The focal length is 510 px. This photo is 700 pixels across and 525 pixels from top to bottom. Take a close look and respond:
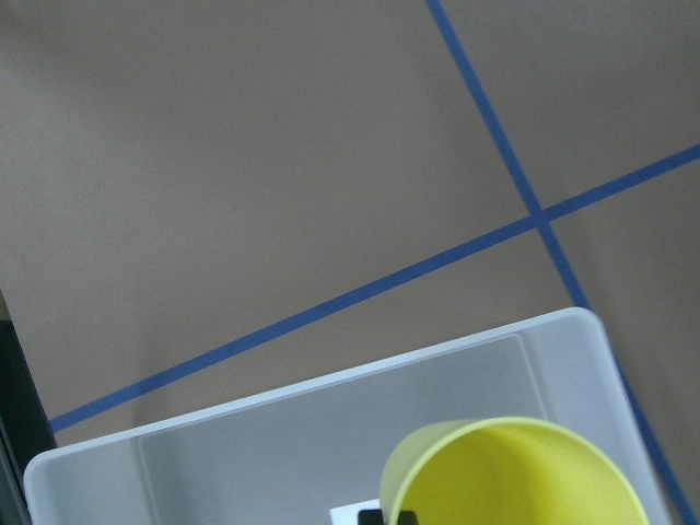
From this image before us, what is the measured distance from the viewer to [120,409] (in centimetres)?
37.8

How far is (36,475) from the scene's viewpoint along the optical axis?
0.907ft

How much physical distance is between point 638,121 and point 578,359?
185 millimetres

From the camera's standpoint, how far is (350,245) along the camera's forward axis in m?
0.38

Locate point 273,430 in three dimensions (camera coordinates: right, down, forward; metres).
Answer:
(-0.055, 0.119, 0.368)

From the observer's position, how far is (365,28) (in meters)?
0.40

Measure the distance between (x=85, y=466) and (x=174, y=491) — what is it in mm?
69

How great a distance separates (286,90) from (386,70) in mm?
80

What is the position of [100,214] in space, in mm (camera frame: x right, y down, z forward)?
(-194, -39, 395)

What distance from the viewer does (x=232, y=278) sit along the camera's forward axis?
38.4cm

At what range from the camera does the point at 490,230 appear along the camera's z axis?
0.38 metres

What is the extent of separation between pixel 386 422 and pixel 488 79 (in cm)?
27.1

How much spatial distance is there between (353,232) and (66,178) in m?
0.23

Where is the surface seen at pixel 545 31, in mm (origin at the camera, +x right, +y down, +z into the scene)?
(152, -183, 396)

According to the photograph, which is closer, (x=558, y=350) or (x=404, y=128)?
(x=558, y=350)

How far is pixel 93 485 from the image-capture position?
14.57 inches

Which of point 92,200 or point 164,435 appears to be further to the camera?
point 92,200

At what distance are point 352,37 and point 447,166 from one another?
0.13 meters

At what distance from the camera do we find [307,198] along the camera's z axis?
1.276 ft

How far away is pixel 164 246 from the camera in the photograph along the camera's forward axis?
390 mm
